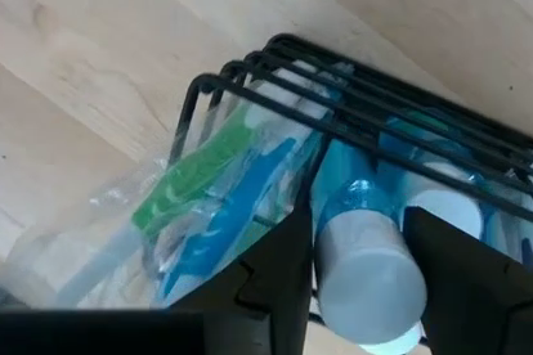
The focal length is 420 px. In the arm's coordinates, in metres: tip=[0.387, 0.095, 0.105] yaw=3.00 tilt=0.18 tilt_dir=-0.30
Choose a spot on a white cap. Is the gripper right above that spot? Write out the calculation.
White cap: at (371, 279)
Spot straight below the gripper: (356, 220)
Gap right in the image ≈ 0.006 m
Gap up in the image ≈ 0.004 m
Image right, in the arm's axes = (cos(yaw), sin(yaw)) = (cos(3.00), sin(3.00)) = (-0.990, 0.141)
Image up, in the arm's axes = (-sin(yaw), cos(yaw)) = (-0.141, -0.990)
Move = gap right · image right + gap up · image up = 0.006 · (-0.990, 0.141) + 0.004 · (-0.141, -0.990) = (-0.007, -0.003) m
Target = tip + move = (0.387, 0.095) + (-0.007, -0.003) = (0.380, 0.092) m
Distance to move = √((-0.007)² + (-0.003)²) = 0.008 m
Lined up (within 0.02 m)? 0.008 < 0.02, so yes
